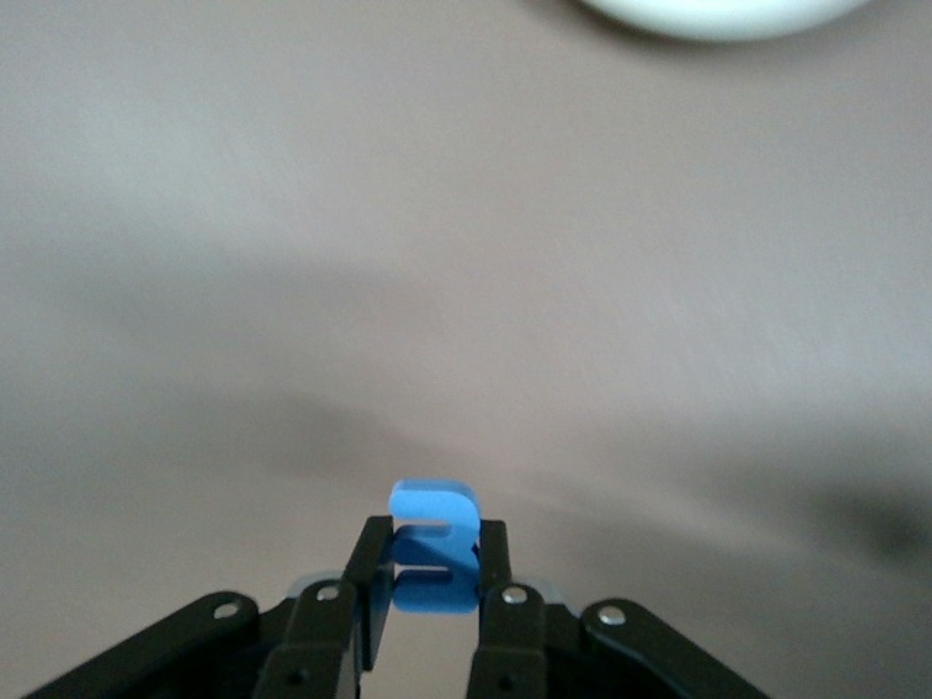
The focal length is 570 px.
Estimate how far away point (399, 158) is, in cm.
24.0
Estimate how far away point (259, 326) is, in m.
0.249
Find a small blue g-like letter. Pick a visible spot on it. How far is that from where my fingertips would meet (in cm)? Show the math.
Where the fingertips would meet: pixel (435, 569), depth ≈ 16.4 cm
Small blue g-like letter: pixel (439, 583), depth ≈ 15.0 cm
Forward = object depth − fingertip depth = 15.0 − 16.4 = -1.4 cm
Right of the fingertips ≈ 0.2 cm
Down from the fingertips ≈ -0.2 cm
Distance = √(forward² + right² + down²) = √((-1.4)² + 0.2² + (-0.2)²) = 1.4 cm
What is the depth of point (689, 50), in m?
0.230
